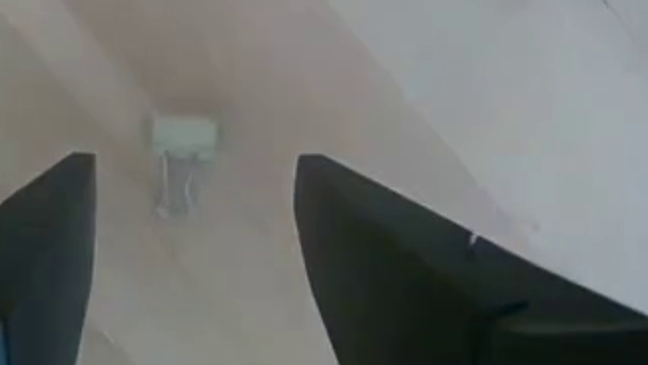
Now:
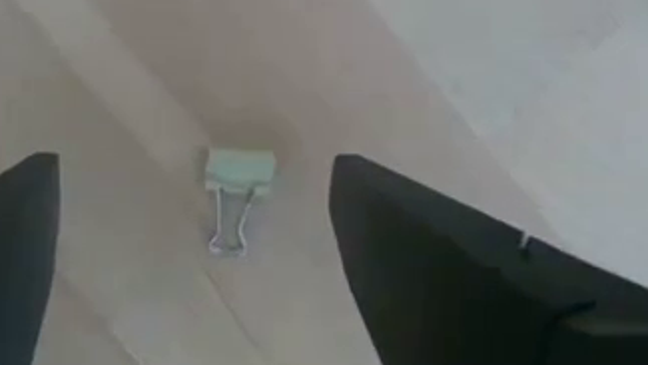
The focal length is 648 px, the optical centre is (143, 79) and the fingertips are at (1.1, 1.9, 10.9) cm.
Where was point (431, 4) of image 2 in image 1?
out of view
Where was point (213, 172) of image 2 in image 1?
[160, 140]
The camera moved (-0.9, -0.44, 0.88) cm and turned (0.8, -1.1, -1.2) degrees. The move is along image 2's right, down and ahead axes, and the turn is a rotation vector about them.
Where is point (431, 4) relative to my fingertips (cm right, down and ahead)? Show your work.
Match in image 1: out of view, so can't triangulate
Depth by eye: about 14.6 cm
Right of the camera = (x - centre x) * depth / focal length = (431 - 143) * 14.6 / 648 = 6.5 cm
Down from the camera = (y - centre y) * depth / focal length = (4 - 79) * 14.6 / 648 = -1.7 cm
Offset = (right, down, depth) - fingertips = (6.5, -1.7, 14.6) - (1.1, 1.9, 10.9) = (5.4, -3.6, 3.7) cm
Would closing now pinch that exact spot? no
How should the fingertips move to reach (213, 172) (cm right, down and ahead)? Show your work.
Match in image 1: (160, 140)
Lens distortion: small
Without the rotation = (160, 140) rotated by (-0.8, 1.1, 1.2) degrees = (171, 150)
Disparity in x = 171 - 213 = -42 px
Pixels from centre = 171 - 143 = 28 px
Depth = (focal length * move right - pixels from centre * move ahead) / disparity = (648 * (-0.9) - 28 * 0.88) / (-42) = (-583.2 - 24.64) / (-42) = -607.84 / (-42) = 14.5 cm
Right of the camera = (x - centre x) * depth / focal length = (213 - 143) * 14.5 / 648 = 1.6 cm
Down from the camera = (y - centre y) * depth / focal length = (172 - 79) * 14.5 / 648 = 2.1 cm
Offset = (right, down, depth) - fingertips = (1.6, 2.1, 14.5) - (1.1, 1.9, 10.9) = (0.5, 0.2, 3.6) cm
Would closing now pinch that exact spot? no
